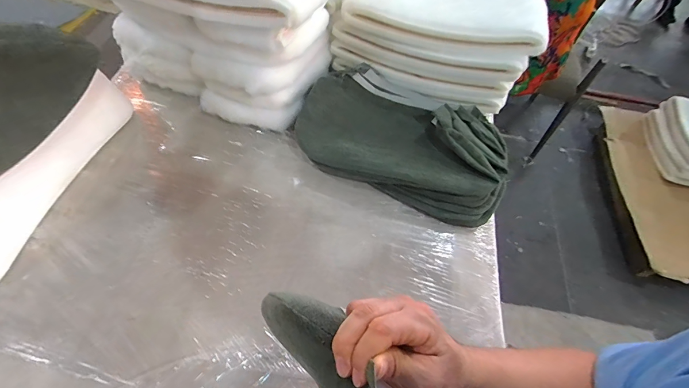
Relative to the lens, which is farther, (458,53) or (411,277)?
(458,53)

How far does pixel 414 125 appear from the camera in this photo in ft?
2.61

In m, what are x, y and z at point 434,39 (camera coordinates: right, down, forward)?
(0.204, -0.350, 0.737)

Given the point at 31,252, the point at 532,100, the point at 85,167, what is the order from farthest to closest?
the point at 532,100, the point at 85,167, the point at 31,252

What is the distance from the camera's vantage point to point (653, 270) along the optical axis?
4.589 ft

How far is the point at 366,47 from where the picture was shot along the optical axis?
2.596 feet

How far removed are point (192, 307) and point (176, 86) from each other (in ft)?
1.77

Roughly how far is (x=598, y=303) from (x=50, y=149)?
1891 mm

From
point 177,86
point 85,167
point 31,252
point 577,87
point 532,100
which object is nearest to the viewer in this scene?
point 31,252

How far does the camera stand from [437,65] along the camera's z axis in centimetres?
79.4

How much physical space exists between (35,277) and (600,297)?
184.6 centimetres

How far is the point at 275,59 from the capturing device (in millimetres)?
645

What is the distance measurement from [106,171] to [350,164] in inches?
21.03

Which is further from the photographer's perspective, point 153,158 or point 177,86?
point 177,86

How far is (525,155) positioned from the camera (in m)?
1.74

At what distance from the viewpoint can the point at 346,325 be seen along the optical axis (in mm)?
271

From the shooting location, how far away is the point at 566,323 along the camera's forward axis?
129.8 centimetres

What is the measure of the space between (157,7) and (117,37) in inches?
6.89

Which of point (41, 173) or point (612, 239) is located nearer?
point (41, 173)

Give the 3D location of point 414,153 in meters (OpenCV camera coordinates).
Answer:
(0.160, -0.091, 0.739)

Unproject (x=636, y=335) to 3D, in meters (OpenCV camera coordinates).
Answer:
(1.151, 0.559, 1.282)

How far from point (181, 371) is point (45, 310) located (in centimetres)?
26.5

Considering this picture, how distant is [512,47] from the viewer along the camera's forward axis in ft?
2.35
